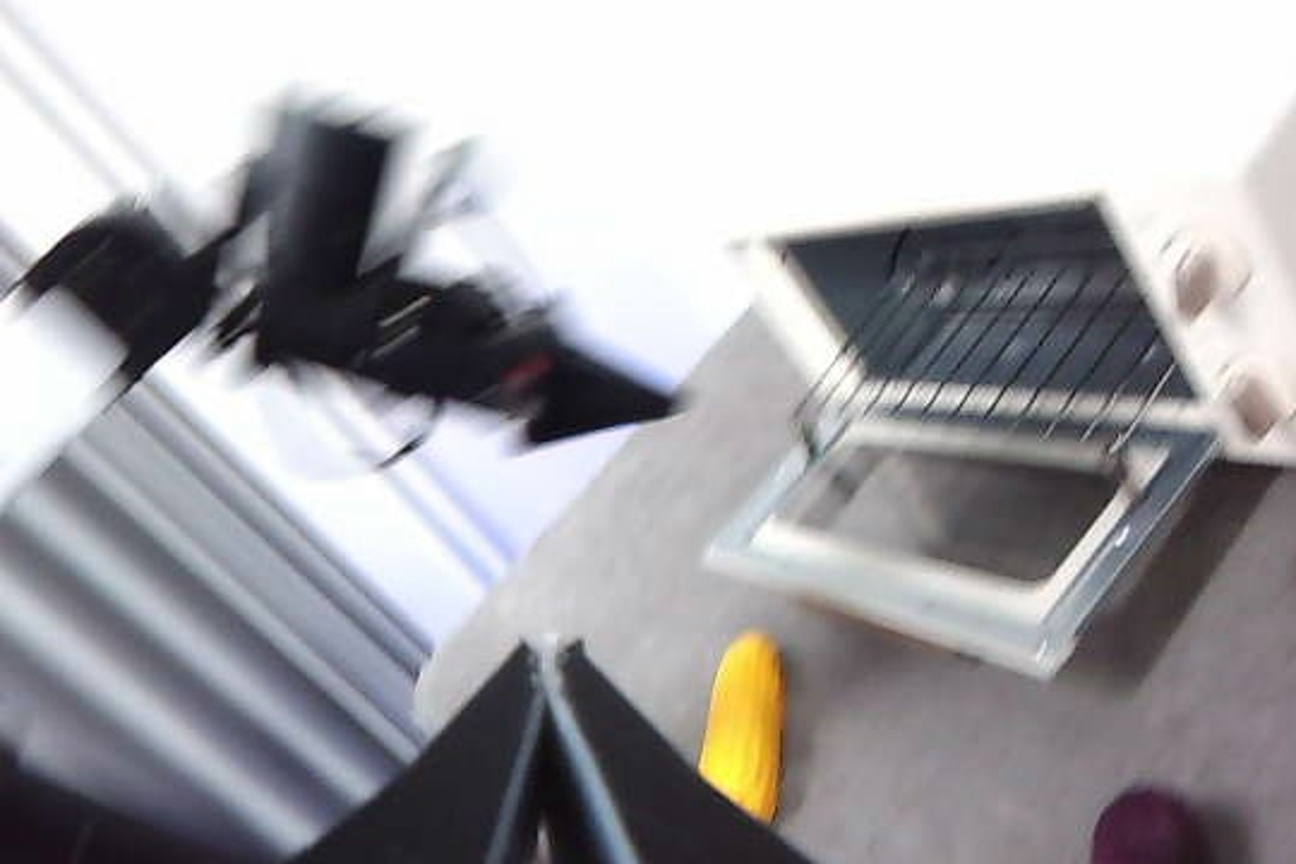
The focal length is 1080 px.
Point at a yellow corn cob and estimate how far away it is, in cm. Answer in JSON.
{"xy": [742, 738], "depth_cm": 63.0}
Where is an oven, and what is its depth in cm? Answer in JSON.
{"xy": [1030, 370], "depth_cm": 72.1}
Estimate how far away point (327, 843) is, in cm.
8.3
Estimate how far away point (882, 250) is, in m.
0.798
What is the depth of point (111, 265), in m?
0.422
